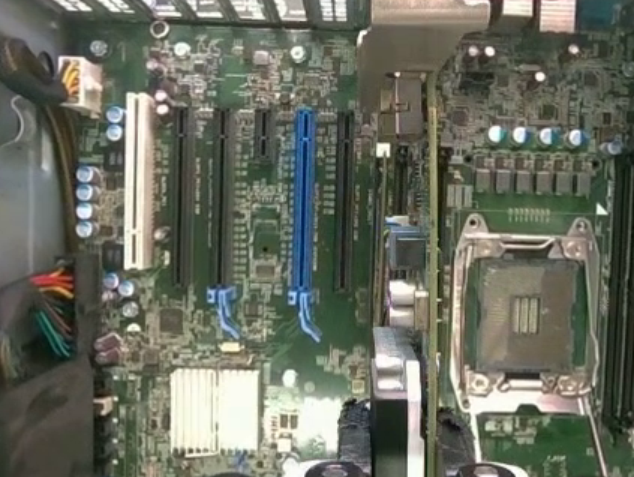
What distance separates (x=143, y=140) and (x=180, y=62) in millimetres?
45

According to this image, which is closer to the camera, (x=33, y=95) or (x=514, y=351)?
(x=33, y=95)

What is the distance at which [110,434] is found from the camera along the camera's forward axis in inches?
12.33

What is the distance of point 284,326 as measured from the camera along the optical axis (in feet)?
1.005

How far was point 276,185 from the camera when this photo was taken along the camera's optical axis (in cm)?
30.4

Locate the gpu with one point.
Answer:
[414,255]

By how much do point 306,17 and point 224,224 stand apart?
0.356ft

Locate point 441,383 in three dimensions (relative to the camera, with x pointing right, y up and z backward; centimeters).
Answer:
(6.5, -7.5, -30.1)

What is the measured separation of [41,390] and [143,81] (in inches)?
6.09

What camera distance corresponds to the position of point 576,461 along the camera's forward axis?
30.0 cm

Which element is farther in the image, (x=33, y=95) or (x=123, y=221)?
(x=123, y=221)

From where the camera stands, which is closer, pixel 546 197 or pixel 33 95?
pixel 33 95

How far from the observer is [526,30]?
0.929 ft

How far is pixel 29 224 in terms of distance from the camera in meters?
0.282

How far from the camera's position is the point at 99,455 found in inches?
12.11

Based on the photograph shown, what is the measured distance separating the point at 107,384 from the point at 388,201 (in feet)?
0.565

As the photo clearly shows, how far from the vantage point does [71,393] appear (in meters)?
0.270

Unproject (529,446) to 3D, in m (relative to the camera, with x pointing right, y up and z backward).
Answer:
(0.112, -0.110, -0.301)
